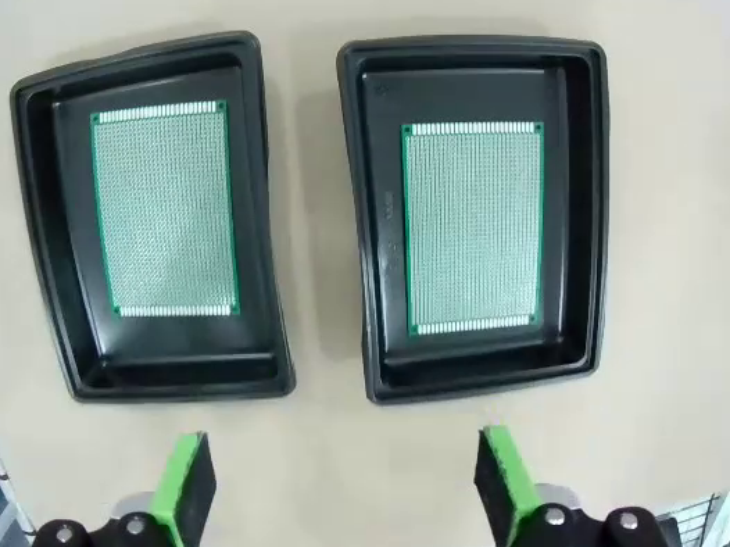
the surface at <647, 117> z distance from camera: 0.26 meters
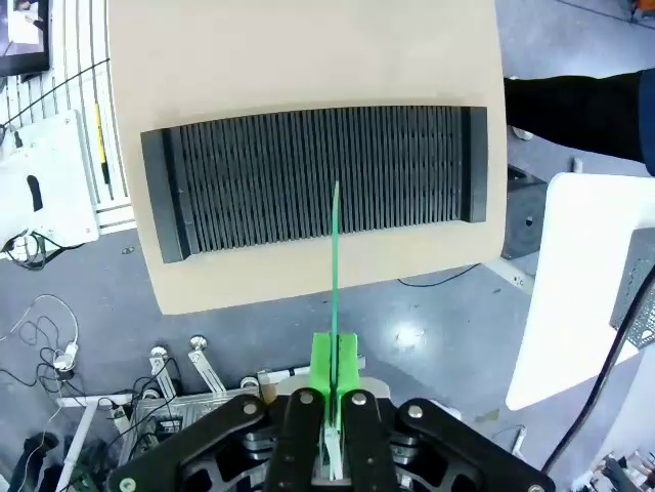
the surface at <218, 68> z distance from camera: 0.43 meters
